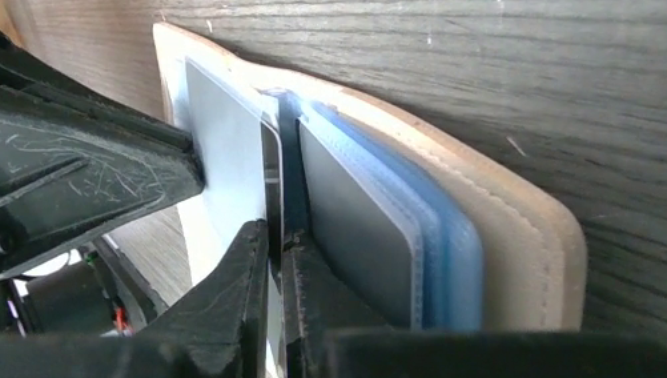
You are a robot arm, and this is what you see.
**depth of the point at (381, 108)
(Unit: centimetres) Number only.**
10.2

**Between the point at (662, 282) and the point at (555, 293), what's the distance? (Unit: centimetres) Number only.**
1.3

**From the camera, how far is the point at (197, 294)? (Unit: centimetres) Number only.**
9.6

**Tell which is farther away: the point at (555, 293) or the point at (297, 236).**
point at (297, 236)

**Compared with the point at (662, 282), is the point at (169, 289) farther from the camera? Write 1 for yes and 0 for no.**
1

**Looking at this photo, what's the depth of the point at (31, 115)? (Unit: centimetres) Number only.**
15.9

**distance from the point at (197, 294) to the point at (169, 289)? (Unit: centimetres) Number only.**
24.5

